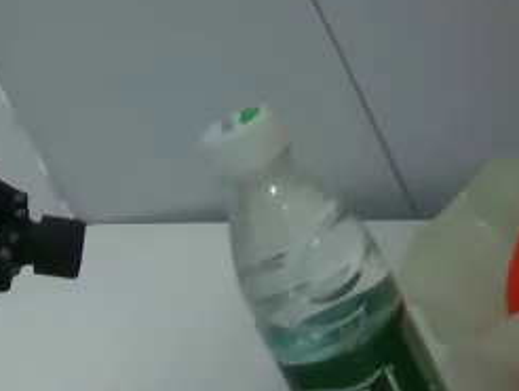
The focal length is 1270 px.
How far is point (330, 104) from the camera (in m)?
0.840
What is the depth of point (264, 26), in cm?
84.3
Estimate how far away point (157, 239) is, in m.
1.004
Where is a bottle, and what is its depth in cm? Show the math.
Pixel: (353, 360)
Opposite edges: (266, 344), (394, 280)
Apparent size = √((394 − 266)² + (344 − 280)²) = 143 px
Physical size ≈ 5.8 cm
Depth = focal length × physical size ÷ apparent size = 1270 × 5.8 ÷ 143 = 51.5 cm
